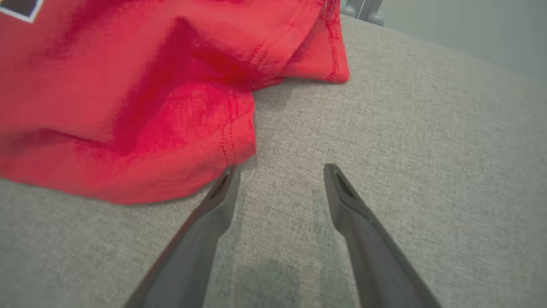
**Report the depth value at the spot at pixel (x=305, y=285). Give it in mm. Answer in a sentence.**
Measured from the camera, the spot at pixel (x=305, y=285) is 110mm away.

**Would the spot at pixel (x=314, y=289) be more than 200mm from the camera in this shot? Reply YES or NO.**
NO

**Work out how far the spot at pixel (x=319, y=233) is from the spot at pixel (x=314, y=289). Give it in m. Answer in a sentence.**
Taking depth into account, the spot at pixel (x=319, y=233) and the spot at pixel (x=314, y=289) are 0.028m apart.

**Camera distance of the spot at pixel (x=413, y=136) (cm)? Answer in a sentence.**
Measured from the camera, the spot at pixel (x=413, y=136) is 15.6cm away.

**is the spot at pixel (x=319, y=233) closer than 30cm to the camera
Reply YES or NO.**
YES

